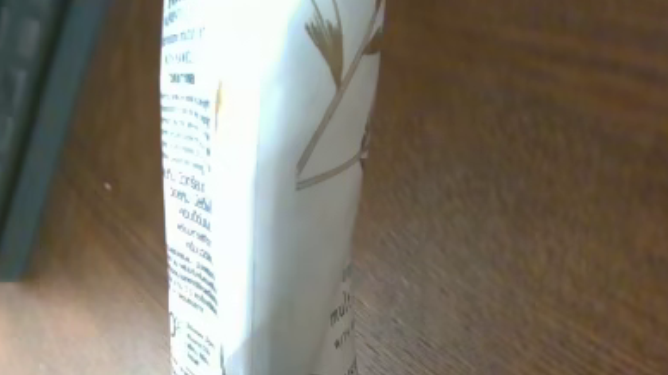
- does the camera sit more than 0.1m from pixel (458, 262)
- yep
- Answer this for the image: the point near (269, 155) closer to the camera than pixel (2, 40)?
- yep
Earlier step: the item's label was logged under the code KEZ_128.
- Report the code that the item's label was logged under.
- KEZ_128
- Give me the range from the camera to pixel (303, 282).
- 0.082m
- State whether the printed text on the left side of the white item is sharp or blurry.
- blurry
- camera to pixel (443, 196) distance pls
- 0.199m
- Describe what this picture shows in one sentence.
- A white package with printed text and a brown plant design is seen close up over a brown wood-grain surface, with part of a dark object at the left edge.
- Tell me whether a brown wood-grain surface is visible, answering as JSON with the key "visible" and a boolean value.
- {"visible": true}
